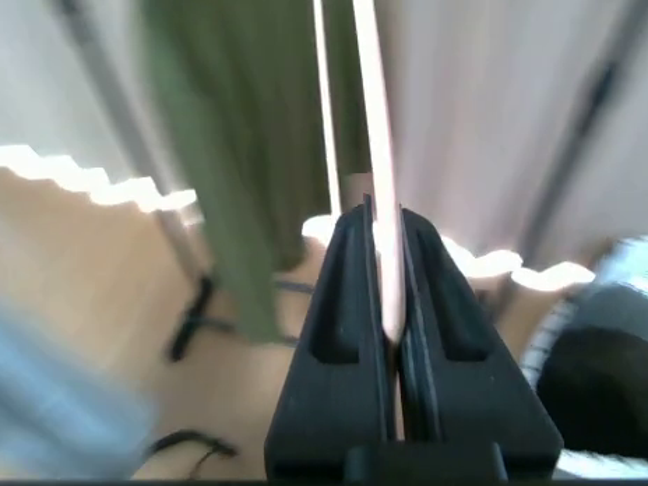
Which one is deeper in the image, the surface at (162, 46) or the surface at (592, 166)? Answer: surface at (592, 166)
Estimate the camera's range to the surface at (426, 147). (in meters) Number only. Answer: 0.958
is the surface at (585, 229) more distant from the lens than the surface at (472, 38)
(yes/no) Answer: yes
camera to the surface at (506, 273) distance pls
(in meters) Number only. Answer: 1.227
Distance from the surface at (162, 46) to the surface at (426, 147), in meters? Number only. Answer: 0.580
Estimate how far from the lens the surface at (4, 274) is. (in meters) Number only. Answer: 1.283
